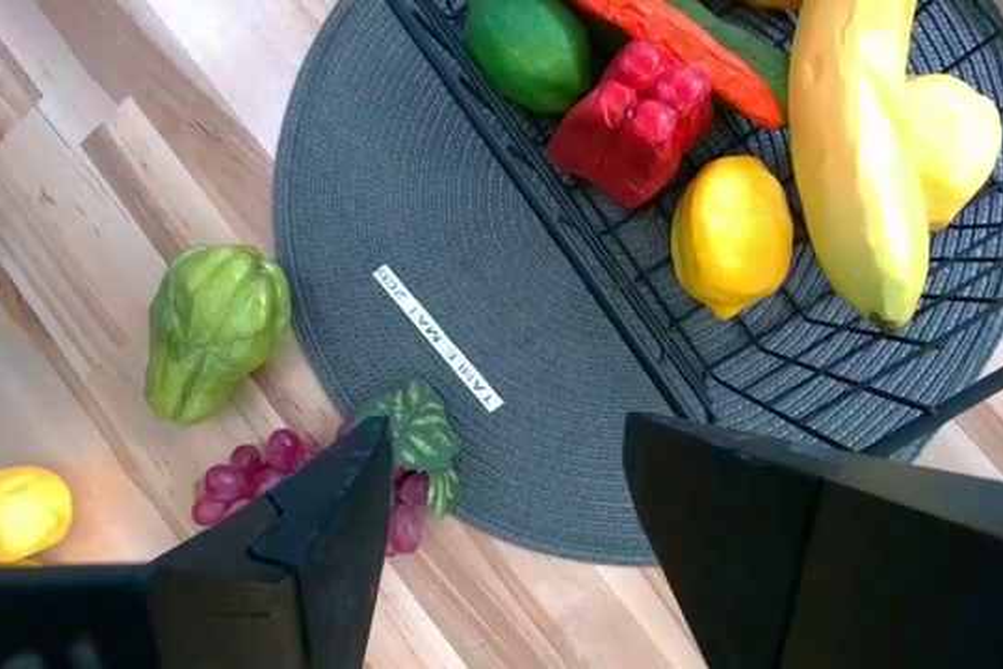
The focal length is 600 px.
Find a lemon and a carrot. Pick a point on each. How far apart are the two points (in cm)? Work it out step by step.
Lemon: pixel (734, 231), depth ≈ 25.5 cm
Carrot: pixel (743, 86), depth ≈ 25.2 cm
Offset across the image ≈ 6.1 cm
Depth offset = 25.5 - 25.2 = 0.3 cm
Total distance = √(offset across the image² + depth offset²) = √(6.1² + 0.3²) = 6.1 cm
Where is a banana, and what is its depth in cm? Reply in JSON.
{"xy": [849, 151], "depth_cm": 22.8}
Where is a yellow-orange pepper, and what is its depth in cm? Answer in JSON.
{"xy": [12, 504], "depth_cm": 32.3}
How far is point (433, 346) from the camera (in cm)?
32.4
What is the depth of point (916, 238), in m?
0.219
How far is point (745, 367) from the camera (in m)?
0.300
